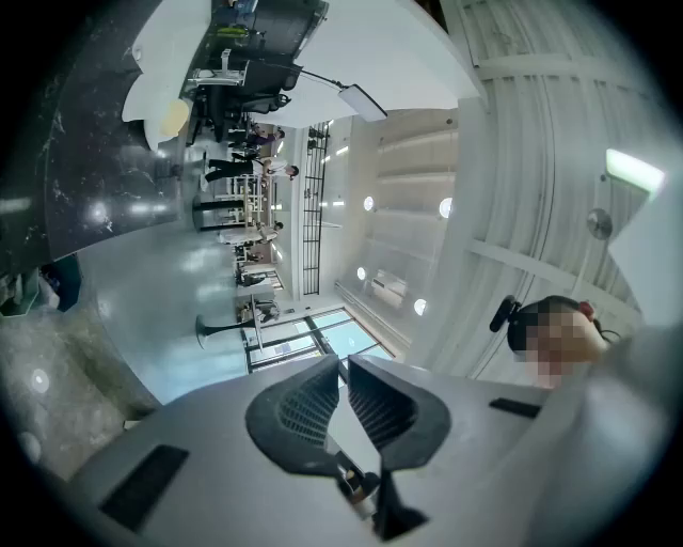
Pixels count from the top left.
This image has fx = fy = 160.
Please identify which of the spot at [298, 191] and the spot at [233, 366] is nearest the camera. The spot at [233, 366]
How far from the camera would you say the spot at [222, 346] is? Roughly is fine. 2.4 m
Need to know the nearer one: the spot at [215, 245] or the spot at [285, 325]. The spot at [215, 245]
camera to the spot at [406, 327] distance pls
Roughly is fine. 5.8 m
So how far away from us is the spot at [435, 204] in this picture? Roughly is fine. 4.8 m
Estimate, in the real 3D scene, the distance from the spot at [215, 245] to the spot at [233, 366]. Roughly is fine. 2.7 m
